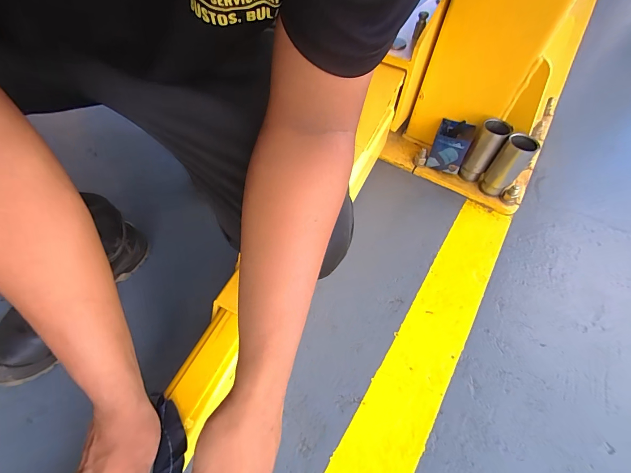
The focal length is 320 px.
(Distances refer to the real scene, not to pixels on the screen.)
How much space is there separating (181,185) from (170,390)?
49.3 cm

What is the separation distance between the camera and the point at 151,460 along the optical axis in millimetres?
309

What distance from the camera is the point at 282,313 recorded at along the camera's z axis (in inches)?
9.95

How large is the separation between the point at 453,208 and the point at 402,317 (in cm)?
30.0

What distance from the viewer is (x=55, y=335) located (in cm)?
27.2

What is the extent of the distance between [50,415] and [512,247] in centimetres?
84.9

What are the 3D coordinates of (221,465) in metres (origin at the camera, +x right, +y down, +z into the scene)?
(-0.071, 0.174, 0.231)

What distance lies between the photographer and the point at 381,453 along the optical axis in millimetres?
435

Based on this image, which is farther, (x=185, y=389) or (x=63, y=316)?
(x=185, y=389)

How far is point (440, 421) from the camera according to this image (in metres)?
0.461

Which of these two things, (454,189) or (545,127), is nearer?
(454,189)

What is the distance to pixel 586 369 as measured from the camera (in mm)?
507

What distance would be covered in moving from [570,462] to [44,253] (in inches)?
26.83

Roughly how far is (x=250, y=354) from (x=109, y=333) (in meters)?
0.153

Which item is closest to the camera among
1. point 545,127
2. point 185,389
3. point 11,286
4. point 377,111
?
point 11,286

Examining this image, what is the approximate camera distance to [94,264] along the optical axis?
0.953 ft

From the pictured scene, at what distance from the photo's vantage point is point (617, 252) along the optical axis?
26.00 inches

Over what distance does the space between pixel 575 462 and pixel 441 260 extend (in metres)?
0.341

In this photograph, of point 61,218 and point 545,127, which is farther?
point 545,127

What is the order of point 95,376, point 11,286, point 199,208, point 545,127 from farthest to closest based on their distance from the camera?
point 545,127 → point 199,208 → point 95,376 → point 11,286

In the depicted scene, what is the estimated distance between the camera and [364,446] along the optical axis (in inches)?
17.25

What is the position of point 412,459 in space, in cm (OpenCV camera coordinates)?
(13.3, 30.8, 43.1)

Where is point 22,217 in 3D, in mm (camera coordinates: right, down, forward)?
(-236, -15, 245)
